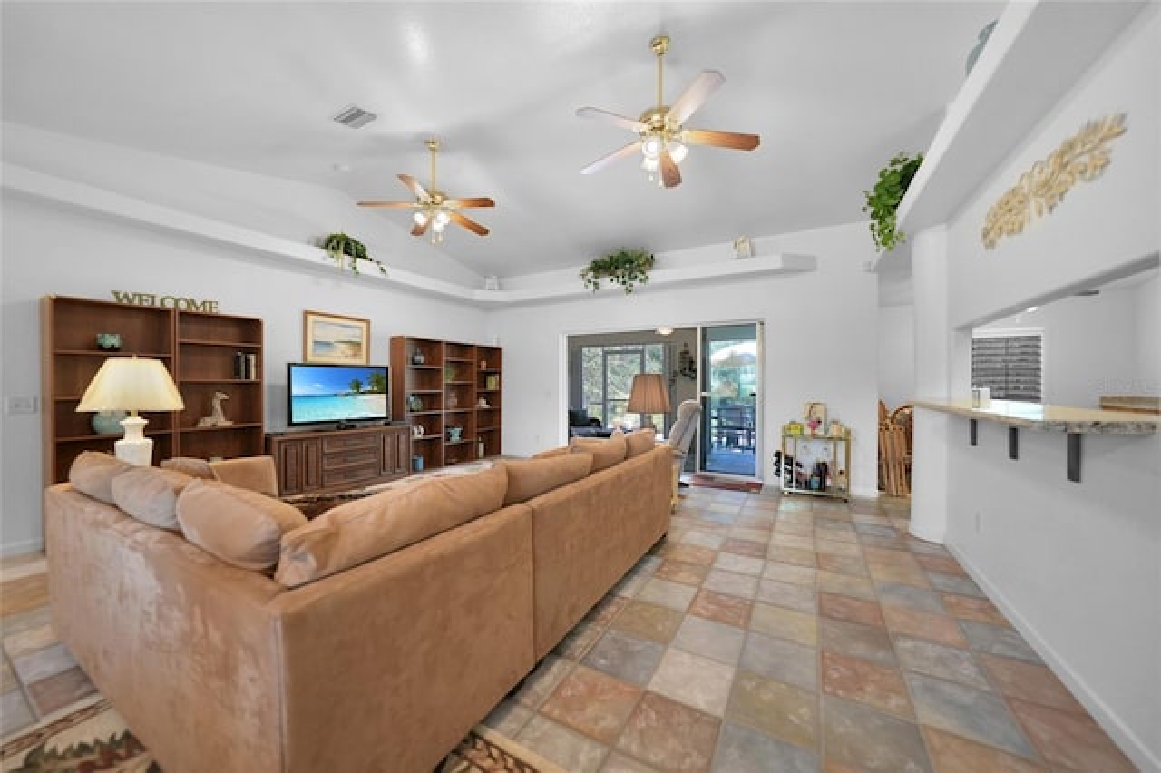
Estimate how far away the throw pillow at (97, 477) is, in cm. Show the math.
Edge pixels: (68, 479), (115, 502)
Real size ≈ 21.4 cm
Apparent size = sqrt((115 - 68)^2 + (502 - 479)^2) = 52 px
Focal length ≈ 430 px
Distance = focal length * real size / apparent size = 430 * 21.4 / 52 = 177.0 cm
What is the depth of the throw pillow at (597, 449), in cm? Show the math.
Edge pixels: (569, 450), (628, 445)
Real size ≈ 35.1 cm
Apparent size = sqrt((628 - 569)^2 + (450 - 445)^2) = 59 px
Distance = focal length * real size / apparent size = 430 * 35.1 / 59 = 255.8 cm
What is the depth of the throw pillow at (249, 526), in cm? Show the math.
Edge pixels: (186, 485), (304, 524)
Real size ≈ 33.9 cm
Apparent size = sqrt((304 - 186)^2 + (524 - 485)^2) = 124 px
Distance = focal length * real size / apparent size = 430 * 33.9 / 124 = 117.6 cm
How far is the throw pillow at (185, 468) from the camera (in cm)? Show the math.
Edge pixels: (160, 465), (214, 473)
Real size ≈ 29.5 cm
Apparent size = sqrt((214 - 160)^2 + (473 - 465)^2) = 55 px
Distance = focal length * real size / apparent size = 430 * 29.5 / 55 = 230.6 cm
